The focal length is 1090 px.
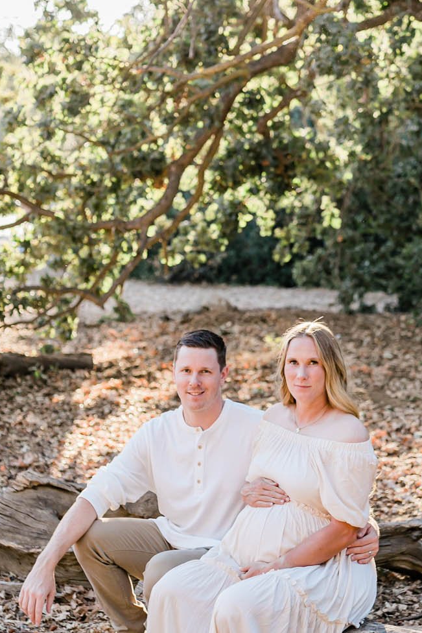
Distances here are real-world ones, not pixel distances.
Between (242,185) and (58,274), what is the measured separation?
108 inches

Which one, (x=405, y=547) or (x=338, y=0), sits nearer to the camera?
(x=405, y=547)

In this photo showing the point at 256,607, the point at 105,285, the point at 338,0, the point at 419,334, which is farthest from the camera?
the point at 105,285

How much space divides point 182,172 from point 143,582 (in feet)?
15.4

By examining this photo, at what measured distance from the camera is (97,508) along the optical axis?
12.8 ft

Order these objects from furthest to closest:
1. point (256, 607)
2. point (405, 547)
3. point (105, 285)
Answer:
point (105, 285) > point (405, 547) > point (256, 607)

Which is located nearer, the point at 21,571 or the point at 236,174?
the point at 21,571

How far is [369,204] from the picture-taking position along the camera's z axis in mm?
10320

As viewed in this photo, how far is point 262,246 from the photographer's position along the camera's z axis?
15112 millimetres

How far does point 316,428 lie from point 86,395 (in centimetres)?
473

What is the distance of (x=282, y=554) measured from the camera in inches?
143

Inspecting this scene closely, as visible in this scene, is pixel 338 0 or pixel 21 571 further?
pixel 338 0

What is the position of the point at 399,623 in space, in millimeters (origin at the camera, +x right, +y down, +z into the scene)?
(774, 1257, 4462)

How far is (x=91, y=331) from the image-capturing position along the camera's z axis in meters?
11.1

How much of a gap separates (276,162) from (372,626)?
6.26 m

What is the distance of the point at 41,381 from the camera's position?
8.60 meters

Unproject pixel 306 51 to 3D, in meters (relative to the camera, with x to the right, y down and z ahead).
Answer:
(0.68, -1.88, 7.67)

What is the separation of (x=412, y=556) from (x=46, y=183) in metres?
4.53

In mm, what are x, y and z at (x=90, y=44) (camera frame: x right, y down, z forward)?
(-850, -1923, 7709)

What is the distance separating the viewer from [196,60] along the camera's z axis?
7.79m

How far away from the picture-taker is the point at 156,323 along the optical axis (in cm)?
1120

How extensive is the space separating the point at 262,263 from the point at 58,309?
22.6 ft

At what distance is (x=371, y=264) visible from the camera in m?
10.3
